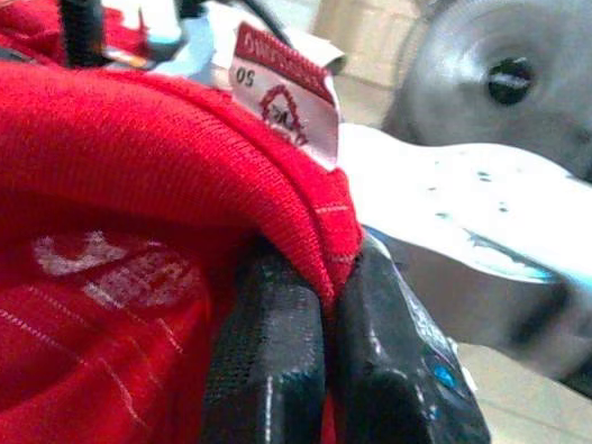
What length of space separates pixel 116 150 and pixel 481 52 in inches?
36.27

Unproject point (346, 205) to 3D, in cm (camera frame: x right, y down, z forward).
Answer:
(0.8, -0.3, 7.5)

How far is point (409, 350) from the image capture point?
62 mm

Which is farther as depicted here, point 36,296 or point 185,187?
point 36,296

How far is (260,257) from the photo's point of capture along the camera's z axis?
72 mm

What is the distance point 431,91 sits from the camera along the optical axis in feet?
2.901

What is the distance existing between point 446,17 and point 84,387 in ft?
3.052

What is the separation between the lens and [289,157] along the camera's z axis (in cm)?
7.4

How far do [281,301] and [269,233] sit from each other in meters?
0.011

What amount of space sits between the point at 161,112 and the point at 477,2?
929 millimetres

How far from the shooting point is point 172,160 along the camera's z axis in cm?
6.8

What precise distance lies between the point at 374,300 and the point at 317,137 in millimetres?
29

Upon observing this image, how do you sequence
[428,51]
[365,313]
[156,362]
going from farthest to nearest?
[428,51] > [156,362] > [365,313]

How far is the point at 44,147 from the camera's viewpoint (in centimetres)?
6.7

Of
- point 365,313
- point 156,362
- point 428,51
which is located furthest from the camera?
point 428,51

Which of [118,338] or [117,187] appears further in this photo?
[118,338]

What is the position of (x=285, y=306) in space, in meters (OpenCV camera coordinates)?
(-0.001, 0.012, 0.064)

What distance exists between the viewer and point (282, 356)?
0.059m

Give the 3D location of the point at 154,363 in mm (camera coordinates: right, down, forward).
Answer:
(-29, 29, 94)

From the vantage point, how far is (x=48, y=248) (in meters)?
0.100

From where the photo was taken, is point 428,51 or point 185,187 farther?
point 428,51

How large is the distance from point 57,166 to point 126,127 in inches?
0.51

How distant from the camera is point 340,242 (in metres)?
0.071
